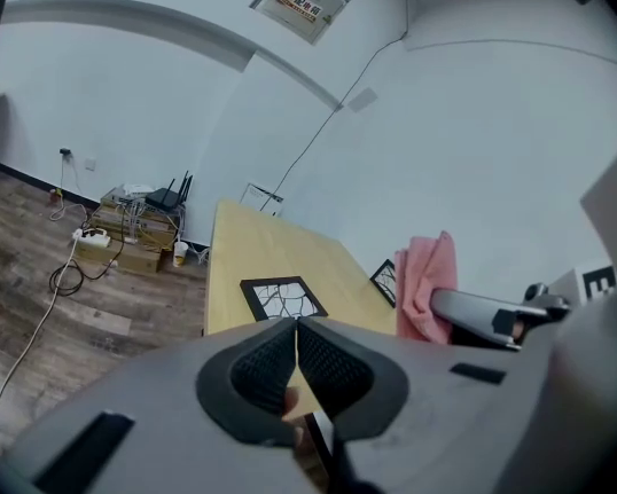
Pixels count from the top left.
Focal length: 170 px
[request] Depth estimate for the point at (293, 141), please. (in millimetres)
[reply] 1006 mm.
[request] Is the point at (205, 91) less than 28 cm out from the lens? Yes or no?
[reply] No.
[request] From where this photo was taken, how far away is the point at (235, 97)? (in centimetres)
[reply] 73.5 cm.
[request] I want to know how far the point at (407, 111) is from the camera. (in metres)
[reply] 0.654 m.
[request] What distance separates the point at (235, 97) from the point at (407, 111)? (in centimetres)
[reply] 94.9 cm.
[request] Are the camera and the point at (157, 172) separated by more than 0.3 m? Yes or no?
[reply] Yes.
